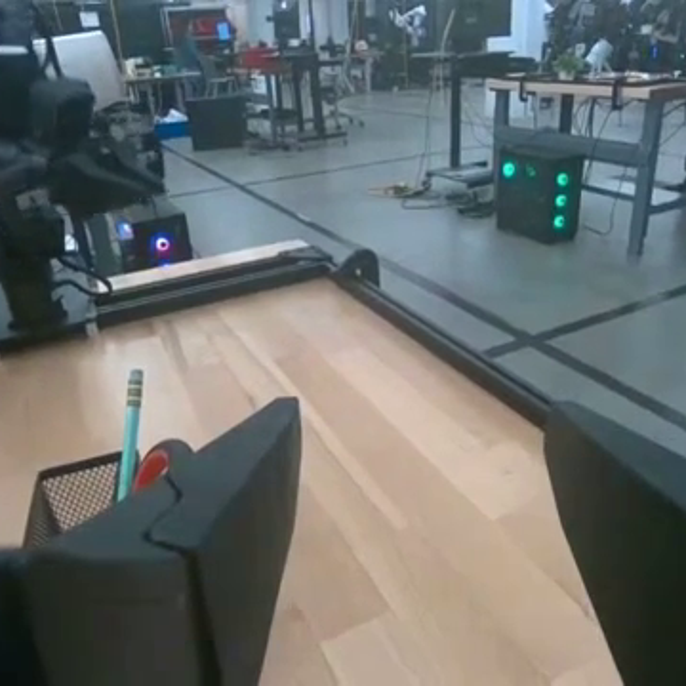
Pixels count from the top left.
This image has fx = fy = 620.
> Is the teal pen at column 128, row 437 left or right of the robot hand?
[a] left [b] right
a
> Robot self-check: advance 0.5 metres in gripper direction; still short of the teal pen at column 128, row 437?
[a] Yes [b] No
b
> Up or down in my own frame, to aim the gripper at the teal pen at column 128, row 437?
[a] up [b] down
b
